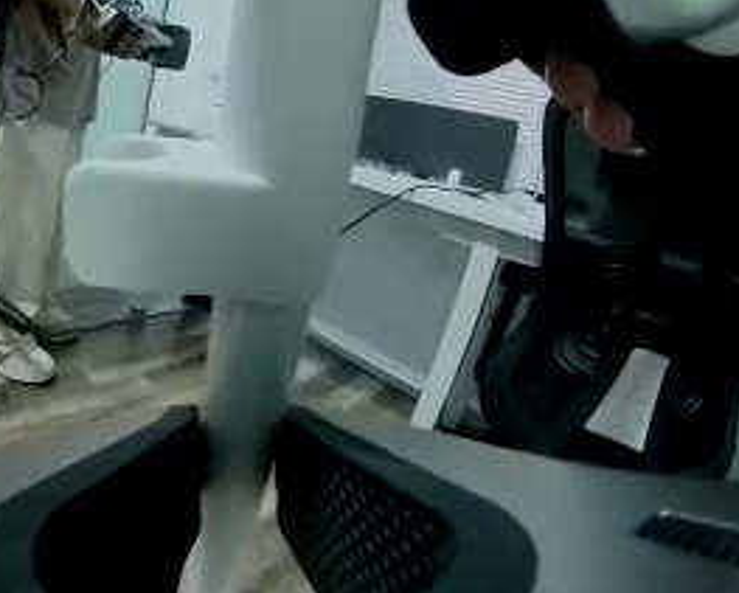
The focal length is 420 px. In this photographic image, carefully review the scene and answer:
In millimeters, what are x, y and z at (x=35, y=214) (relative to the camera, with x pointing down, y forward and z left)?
(-170, 805, 806)

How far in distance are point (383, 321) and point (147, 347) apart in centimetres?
88.7

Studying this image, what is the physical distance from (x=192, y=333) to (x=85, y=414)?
602mm

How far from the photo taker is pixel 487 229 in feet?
2.693

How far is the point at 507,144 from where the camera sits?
4.262 ft

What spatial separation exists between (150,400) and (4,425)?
16.21 inches

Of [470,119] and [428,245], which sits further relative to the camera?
[428,245]

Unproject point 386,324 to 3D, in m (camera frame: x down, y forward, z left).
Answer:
(0.109, 1.699, -0.066)

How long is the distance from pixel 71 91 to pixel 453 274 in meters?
1.325

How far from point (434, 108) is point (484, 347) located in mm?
813

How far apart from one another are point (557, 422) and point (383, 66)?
1.337 metres

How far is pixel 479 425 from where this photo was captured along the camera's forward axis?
1460 millimetres

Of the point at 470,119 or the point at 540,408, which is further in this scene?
the point at 470,119

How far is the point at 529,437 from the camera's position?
763mm

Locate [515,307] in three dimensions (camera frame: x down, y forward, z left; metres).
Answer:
(0.032, 1.025, -0.341)

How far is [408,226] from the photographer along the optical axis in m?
1.568

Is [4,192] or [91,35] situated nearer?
[91,35]

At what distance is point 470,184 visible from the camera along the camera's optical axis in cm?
137.8

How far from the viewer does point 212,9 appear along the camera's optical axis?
182.5cm

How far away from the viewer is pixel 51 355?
1.091 meters

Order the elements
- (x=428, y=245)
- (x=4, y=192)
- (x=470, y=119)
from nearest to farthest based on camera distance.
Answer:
(x=4, y=192) < (x=470, y=119) < (x=428, y=245)

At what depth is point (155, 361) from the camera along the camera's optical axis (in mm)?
1297

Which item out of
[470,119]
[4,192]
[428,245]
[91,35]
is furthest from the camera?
[428,245]
